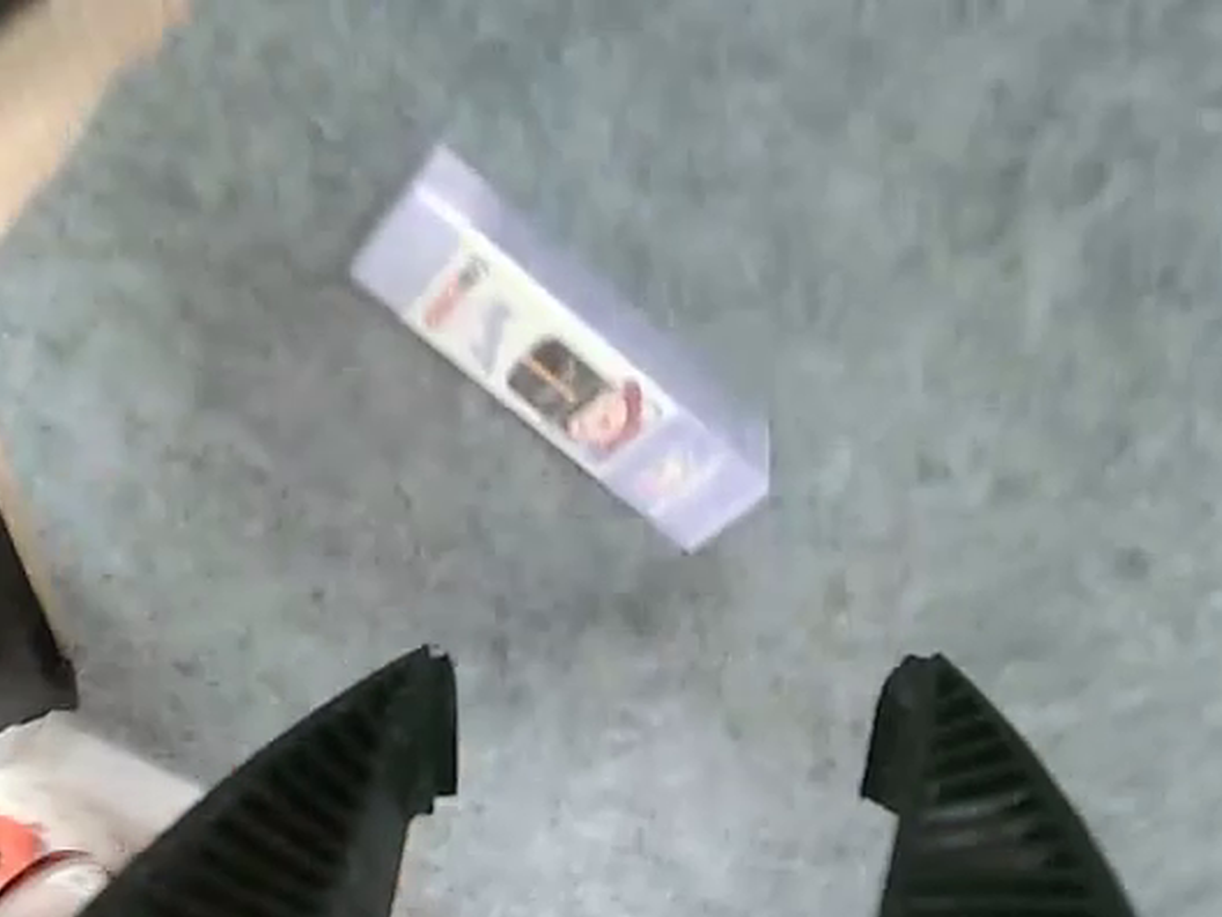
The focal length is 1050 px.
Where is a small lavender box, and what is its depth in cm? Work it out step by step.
Pixel: (612, 392)
Edges: (392, 208), (751, 508)
Size in pixels = √((751 - 392)² + (508 - 208)²) = 468 px
Real size ≈ 6.7 cm
Depth = focal length × real size / size in pixels = 1050 × 6.7 / 468 = 15.0 cm
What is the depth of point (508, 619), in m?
0.18
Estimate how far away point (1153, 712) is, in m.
0.17
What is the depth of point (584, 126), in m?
0.13
